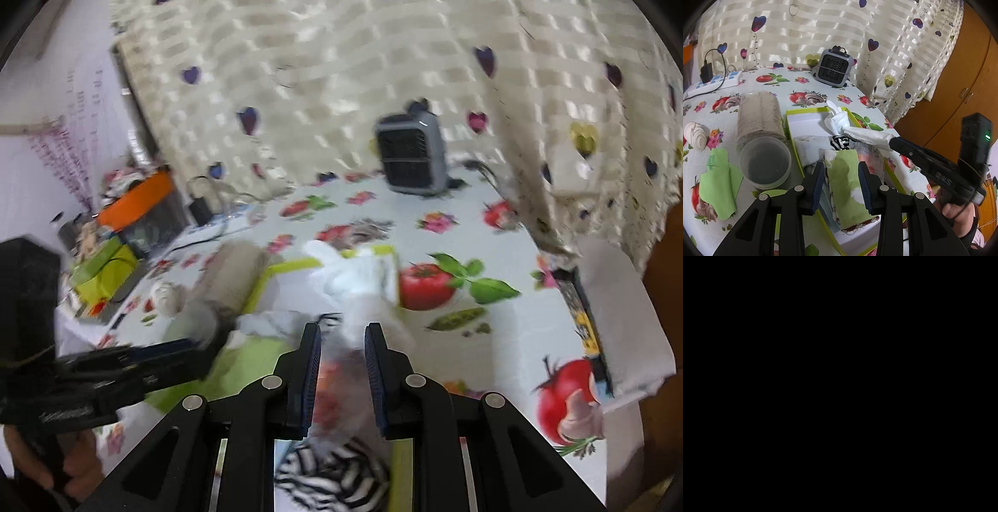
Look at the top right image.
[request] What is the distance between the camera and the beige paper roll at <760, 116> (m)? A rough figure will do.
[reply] I'd say 0.15 m.
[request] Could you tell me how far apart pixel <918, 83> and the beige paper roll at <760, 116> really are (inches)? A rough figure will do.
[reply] Close to 35 in.
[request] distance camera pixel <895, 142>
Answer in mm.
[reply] Roughly 162 mm from the viewpoint.
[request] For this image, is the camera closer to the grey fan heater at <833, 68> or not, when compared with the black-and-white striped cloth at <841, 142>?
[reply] No.
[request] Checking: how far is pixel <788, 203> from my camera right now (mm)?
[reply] It's about 61 mm away.
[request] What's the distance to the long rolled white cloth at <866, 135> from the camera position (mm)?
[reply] Its depth is about 202 mm.
